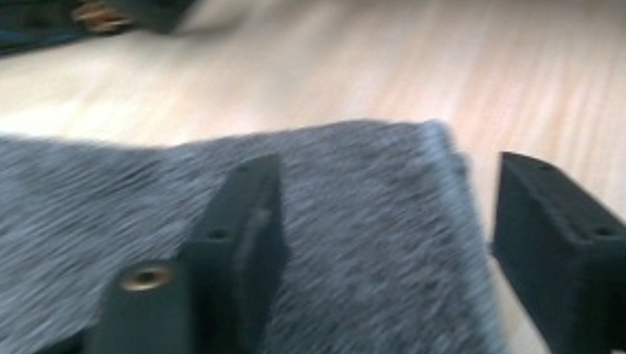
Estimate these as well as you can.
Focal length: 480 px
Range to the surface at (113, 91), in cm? about 17.4 cm
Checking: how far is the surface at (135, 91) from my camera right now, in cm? about 17.5 cm
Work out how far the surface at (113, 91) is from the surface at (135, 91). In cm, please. about 0.8 cm
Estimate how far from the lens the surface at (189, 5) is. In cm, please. about 17.6 cm
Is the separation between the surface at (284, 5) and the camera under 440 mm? yes
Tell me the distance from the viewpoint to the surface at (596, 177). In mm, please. about 163 mm
